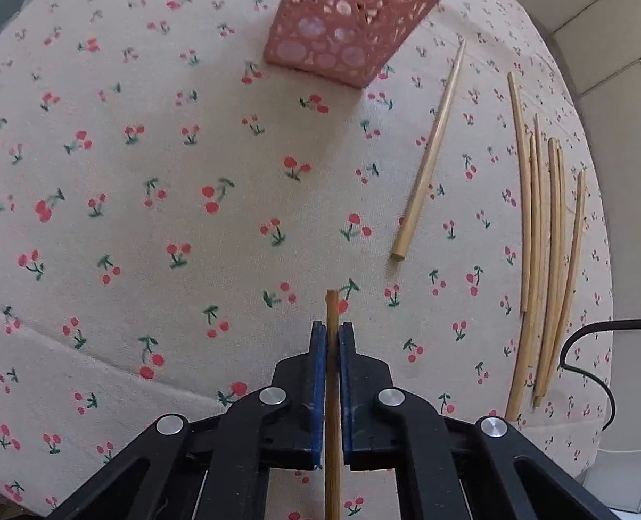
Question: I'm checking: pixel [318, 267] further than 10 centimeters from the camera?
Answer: Yes.

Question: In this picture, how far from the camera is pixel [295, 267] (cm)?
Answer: Somewhere near 14.8 centimeters.

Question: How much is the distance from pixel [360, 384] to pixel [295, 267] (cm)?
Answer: Approximately 7.5 centimeters.

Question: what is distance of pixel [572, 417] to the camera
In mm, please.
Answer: Around 196 millimeters.

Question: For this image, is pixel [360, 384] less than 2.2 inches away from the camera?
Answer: No.

